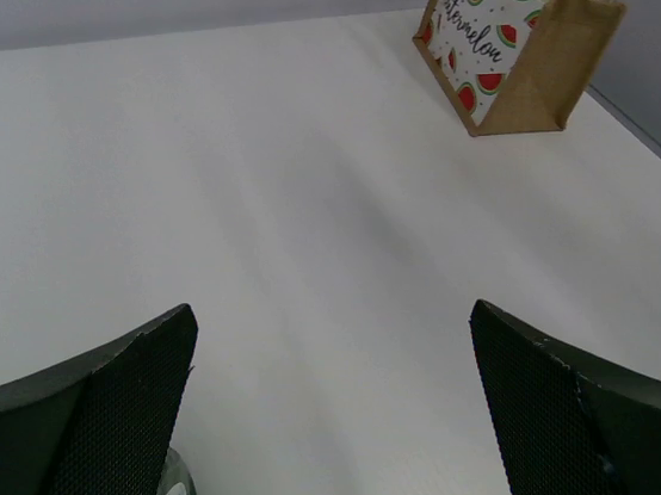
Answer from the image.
Along the viewing direction, how far away is the bag at pixel (524, 65)?
49.3 cm
Along the viewing direction, how far away is the spot at (171, 112)?
50.8 cm
Along the viewing direction, how far away is the spot at (463, 245)?
45.2 cm
Along the viewing direction, how far away is the spot at (634, 472)?
6.5 cm
